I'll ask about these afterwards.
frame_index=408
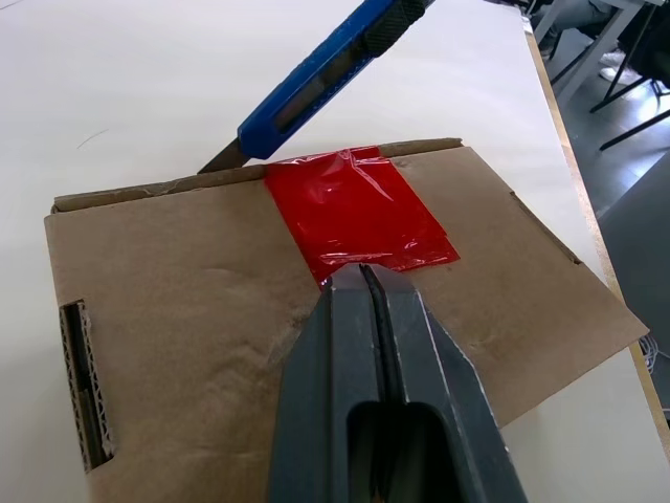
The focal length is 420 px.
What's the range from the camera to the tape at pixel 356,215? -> 13 centimetres
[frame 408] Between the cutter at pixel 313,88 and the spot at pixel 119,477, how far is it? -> 11 centimetres
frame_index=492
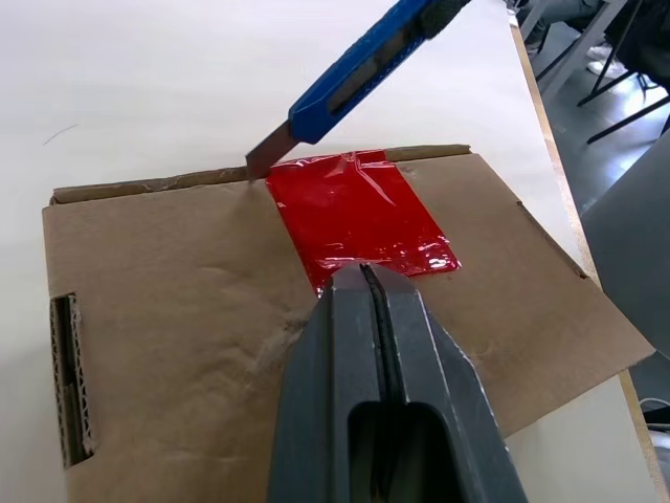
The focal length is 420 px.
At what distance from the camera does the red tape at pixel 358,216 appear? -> 14 centimetres
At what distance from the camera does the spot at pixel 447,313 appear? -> 12 centimetres
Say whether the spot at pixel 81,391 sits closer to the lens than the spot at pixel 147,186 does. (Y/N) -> Y
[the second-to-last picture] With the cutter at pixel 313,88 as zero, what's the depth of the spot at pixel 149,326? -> -4 centimetres
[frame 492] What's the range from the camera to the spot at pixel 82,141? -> 20 centimetres
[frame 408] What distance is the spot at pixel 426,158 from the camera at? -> 17 centimetres
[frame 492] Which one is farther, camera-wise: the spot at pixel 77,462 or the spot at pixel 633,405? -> the spot at pixel 633,405
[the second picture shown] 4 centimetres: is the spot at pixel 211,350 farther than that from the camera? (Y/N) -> Y
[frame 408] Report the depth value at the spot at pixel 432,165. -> 16 centimetres
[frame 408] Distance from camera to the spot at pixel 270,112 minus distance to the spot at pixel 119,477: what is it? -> 6 centimetres
